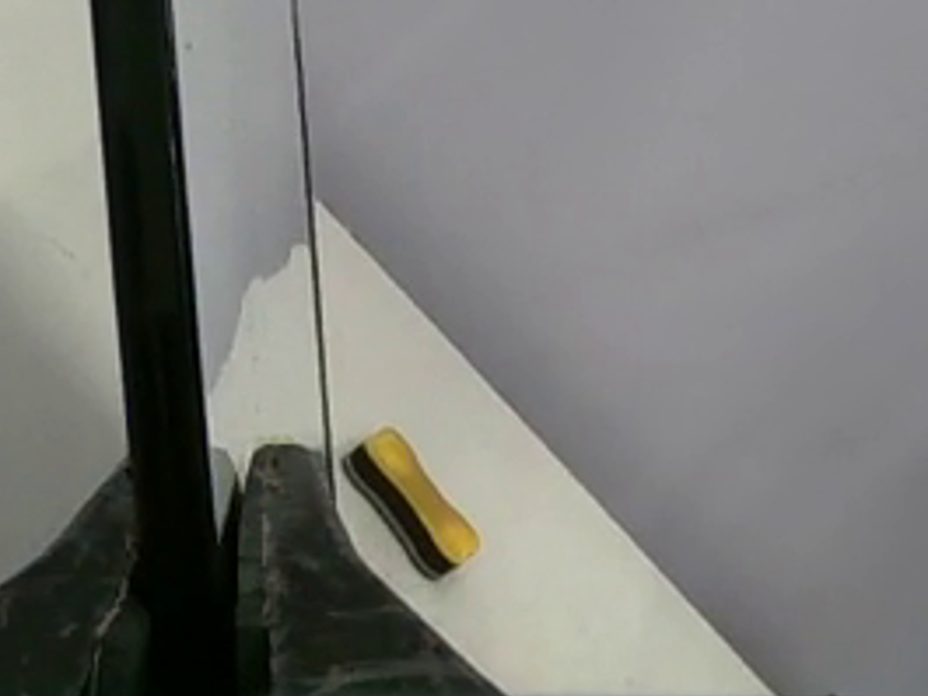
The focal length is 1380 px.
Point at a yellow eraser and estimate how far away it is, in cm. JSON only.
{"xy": [439, 533], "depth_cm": 63.3}
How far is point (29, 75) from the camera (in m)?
0.670
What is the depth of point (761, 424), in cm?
85.9
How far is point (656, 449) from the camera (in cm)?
88.0
